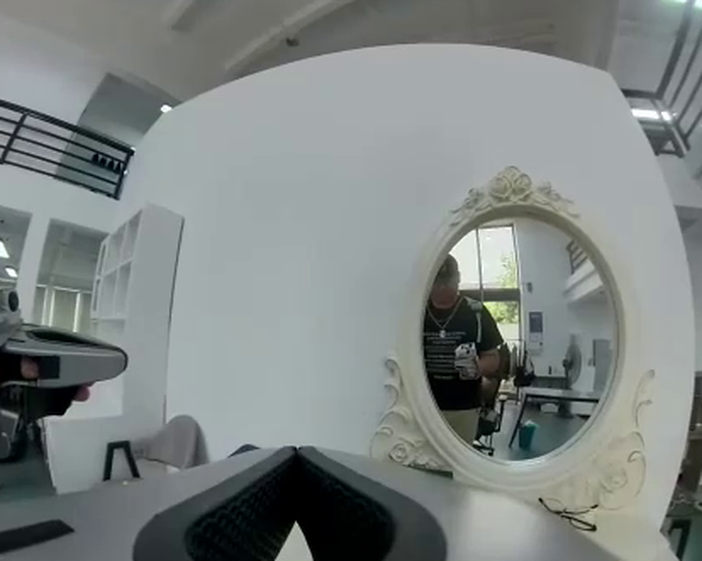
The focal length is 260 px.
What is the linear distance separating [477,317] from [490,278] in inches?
3.89

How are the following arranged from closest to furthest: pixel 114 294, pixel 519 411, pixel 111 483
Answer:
1. pixel 519 411
2. pixel 111 483
3. pixel 114 294

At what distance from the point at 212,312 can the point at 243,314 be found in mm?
207

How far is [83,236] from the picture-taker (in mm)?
2188

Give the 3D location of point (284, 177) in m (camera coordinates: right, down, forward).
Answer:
(-0.252, -0.414, 0.968)

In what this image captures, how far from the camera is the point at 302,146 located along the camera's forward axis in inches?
37.86

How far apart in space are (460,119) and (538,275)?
0.496 metres

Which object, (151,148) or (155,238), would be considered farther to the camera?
(151,148)

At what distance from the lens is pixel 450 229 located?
0.613 m

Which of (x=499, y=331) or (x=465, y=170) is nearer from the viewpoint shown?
(x=499, y=331)

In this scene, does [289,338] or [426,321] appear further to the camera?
[289,338]

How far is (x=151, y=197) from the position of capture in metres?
1.681

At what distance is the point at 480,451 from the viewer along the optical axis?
0.492 m

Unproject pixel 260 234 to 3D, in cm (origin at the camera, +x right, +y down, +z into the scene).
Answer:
(-34.6, -18.5, 95.2)

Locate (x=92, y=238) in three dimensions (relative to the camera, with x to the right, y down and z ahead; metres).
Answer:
(-3.186, -0.678, 2.263)

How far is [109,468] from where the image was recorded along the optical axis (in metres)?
0.667

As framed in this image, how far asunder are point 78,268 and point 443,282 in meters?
4.590

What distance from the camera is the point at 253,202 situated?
1.018 metres

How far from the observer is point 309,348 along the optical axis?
75.4 centimetres

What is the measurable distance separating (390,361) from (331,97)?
3.381ft

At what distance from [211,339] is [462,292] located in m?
0.959

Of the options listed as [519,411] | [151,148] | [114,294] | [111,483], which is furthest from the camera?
[151,148]

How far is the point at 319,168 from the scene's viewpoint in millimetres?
893
